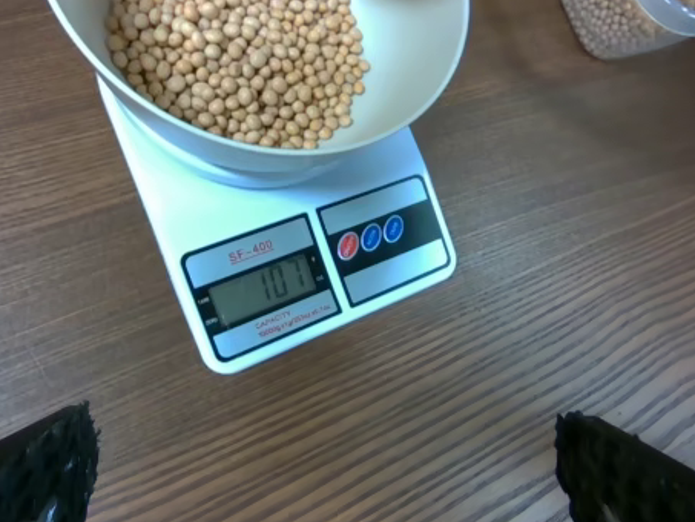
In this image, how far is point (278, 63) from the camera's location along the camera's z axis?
9.06 inches

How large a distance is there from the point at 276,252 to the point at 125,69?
10.7 cm

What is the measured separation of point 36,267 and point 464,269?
23.3cm

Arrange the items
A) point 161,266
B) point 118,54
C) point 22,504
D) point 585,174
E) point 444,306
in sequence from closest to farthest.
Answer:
point 22,504, point 118,54, point 161,266, point 444,306, point 585,174

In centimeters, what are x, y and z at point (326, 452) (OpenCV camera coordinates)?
(-1.1, 10.1, 26.2)

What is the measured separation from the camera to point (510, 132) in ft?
1.115

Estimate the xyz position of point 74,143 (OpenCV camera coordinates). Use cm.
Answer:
(-13.8, -5.9, 24.8)

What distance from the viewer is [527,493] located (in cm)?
29.6

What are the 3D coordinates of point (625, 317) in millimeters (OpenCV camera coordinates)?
(191, 39, 344)

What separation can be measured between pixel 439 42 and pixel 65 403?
0.774 ft

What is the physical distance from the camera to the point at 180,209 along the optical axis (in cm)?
23.7

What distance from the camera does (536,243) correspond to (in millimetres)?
330

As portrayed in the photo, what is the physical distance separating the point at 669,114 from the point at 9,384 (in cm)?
47.6

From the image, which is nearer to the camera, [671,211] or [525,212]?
[525,212]

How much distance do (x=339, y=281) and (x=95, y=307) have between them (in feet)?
0.398

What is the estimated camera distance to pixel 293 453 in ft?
0.842

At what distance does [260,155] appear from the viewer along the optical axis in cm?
17.6

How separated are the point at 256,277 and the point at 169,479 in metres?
0.105

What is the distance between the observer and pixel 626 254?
1.162 feet

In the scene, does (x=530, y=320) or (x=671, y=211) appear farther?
(x=671, y=211)

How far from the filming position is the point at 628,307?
13.62 inches

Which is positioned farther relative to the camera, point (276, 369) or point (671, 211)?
point (671, 211)

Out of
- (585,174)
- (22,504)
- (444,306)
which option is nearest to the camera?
(22,504)
